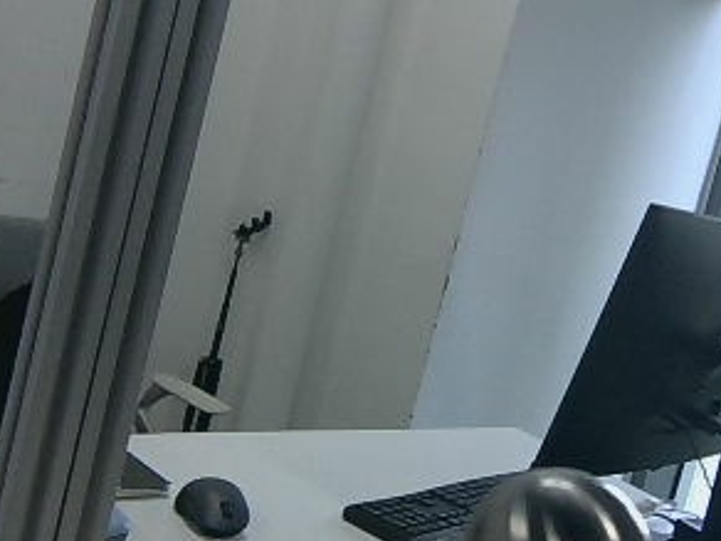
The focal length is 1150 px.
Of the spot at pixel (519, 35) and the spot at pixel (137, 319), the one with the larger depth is the spot at pixel (519, 35).
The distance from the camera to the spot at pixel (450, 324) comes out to 2.63 m.
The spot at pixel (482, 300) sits 2.68 m from the camera.
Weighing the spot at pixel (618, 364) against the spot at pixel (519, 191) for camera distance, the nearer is the spot at pixel (618, 364).
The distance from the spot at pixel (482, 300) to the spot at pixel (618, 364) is 1.47 m.
